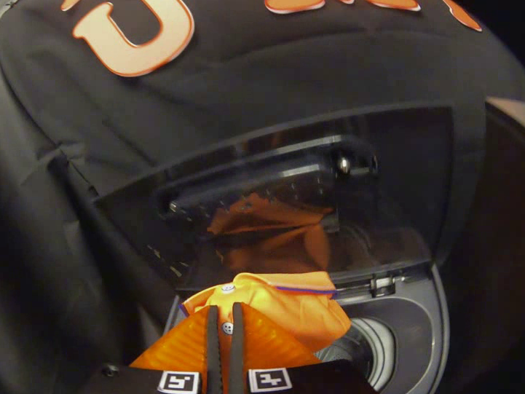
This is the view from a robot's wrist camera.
What's the z-distance of the spot at pixel x=150, y=330 from the camera? Roughly 69.3 centimetres
What's the z-distance of the spot at pixel x=295, y=110 from the camera? Roughly 48.0 centimetres
What's the z-distance of the spot at pixel x=114, y=63 from the camera? Roughly 39.7 centimetres
What's the z-distance of the spot at pixel x=113, y=255 from the camera? Roughly 64.9 centimetres
What's the z-distance of the spot at pixel x=69, y=185 from the camera? Roughly 53.1 centimetres
What's the z-distance of the spot at pixel x=307, y=113 from the camera? Roughly 48.1 centimetres
depth from camera for the spot at pixel x=60, y=185 Roughly 49.5 centimetres
I need the actual distance from the spot at pixel x=150, y=330 to the spot at pixel x=69, y=185, not the on-screen one. Roughly 68.5 centimetres
